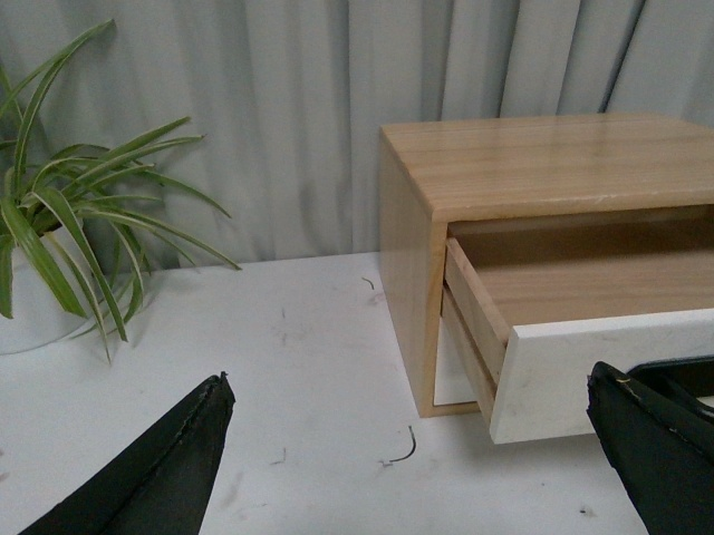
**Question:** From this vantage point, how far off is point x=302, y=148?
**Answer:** around 57.0 centimetres

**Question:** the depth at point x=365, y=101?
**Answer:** around 53.7 centimetres

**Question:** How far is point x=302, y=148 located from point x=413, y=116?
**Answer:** around 14.5 centimetres

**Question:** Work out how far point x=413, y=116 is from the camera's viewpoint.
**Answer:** around 55.6 centimetres

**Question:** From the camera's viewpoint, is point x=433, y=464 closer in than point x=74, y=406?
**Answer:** yes

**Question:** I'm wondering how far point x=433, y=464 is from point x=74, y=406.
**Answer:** around 34.8 centimetres

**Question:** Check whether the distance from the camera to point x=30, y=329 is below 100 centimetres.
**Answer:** yes

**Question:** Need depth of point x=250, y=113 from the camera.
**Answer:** around 54.5 centimetres

